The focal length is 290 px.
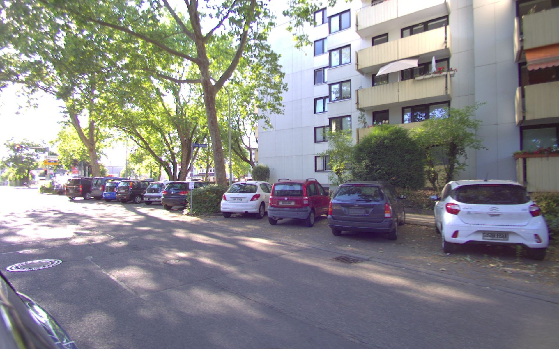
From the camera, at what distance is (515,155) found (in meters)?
12.8

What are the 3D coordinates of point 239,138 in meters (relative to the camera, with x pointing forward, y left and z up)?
(50.40, 6.23, 5.90)

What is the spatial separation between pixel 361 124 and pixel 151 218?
1617cm

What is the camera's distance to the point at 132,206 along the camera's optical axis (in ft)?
62.4

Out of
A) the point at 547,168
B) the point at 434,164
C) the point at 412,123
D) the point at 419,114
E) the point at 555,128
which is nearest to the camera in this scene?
the point at 547,168

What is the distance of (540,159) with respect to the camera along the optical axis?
36.0 ft

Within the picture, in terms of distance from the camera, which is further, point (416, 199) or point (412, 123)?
point (412, 123)

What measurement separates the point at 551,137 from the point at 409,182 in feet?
20.2

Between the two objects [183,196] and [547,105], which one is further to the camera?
[183,196]

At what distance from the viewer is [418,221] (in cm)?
1106

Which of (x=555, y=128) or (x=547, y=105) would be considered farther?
(x=555, y=128)

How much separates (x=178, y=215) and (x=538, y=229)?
13.6m

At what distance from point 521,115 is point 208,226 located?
1296 centimetres

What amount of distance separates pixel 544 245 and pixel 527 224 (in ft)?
1.30

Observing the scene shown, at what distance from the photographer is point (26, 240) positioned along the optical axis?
8033mm

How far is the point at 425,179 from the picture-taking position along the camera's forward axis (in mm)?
13016

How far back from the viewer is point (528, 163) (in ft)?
37.5

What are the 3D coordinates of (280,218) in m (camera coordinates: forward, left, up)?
(9.39, -0.18, -1.41)

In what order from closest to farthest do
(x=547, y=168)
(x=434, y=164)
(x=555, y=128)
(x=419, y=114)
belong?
(x=547, y=168) < (x=555, y=128) < (x=434, y=164) < (x=419, y=114)

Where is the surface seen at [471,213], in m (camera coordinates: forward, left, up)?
(5.57, -3.76, -0.74)

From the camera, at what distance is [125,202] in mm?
18792

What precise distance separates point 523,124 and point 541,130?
6.54ft

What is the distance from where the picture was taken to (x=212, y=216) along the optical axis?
41.0 ft
